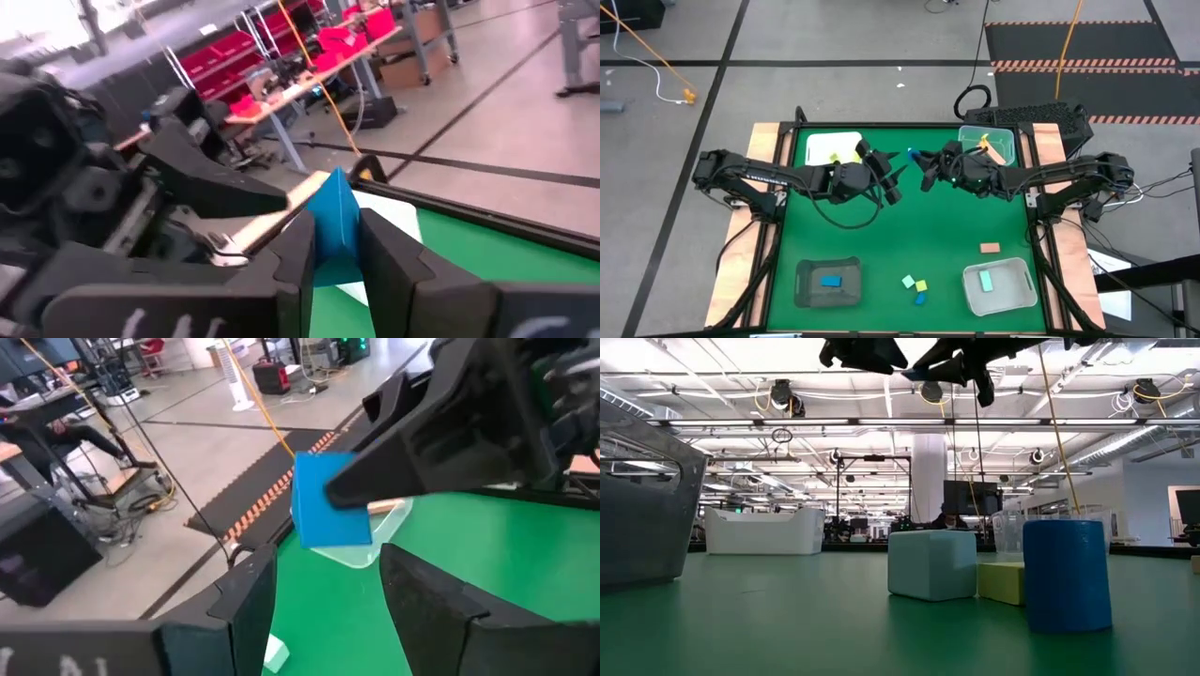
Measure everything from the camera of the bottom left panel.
**Question:** What's the distance to the block at (323,526) from the camera position? Use centimeters.
**Answer:** Close to 12 cm.

**Question:** Would the tool's pointing direction hit within 2 cm of the block at (323,526)?
**Answer:** yes

